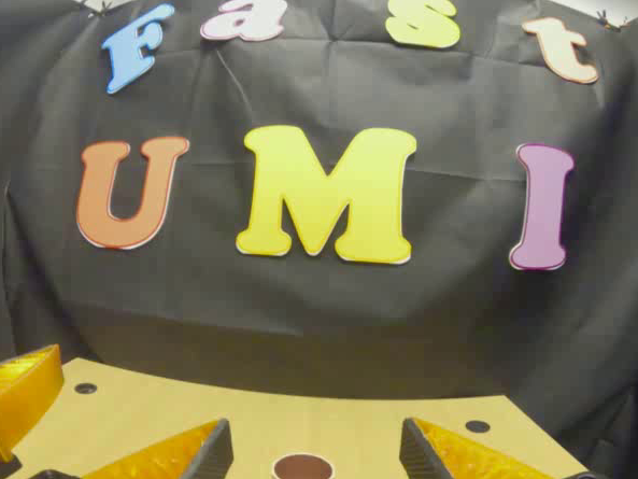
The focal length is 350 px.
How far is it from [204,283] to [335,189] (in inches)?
13.74

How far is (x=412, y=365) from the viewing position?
27.00 inches

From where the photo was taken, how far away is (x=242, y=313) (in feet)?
2.24

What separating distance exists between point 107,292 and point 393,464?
0.72 m

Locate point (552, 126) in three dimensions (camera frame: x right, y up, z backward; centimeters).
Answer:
(58.3, 34.5, -68.7)

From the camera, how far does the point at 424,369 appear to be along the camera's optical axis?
27.04 inches

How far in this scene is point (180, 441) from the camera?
0.11 meters

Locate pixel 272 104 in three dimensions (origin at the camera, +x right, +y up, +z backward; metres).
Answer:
(-0.105, 0.352, -0.735)

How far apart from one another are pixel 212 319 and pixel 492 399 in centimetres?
68.3

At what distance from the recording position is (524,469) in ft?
0.25

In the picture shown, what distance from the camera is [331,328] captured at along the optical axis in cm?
67.7

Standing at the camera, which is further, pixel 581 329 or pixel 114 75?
pixel 114 75

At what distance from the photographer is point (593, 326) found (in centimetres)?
63.0

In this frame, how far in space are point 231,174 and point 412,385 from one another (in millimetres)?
664

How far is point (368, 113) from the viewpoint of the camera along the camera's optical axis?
0.73 meters

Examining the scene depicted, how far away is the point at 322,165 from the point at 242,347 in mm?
466

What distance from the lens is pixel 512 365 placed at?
67.3cm

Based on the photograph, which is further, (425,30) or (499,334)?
(425,30)

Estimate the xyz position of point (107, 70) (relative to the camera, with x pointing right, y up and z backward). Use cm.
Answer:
(-59.6, 56.8, -73.4)

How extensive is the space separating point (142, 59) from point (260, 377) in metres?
0.98
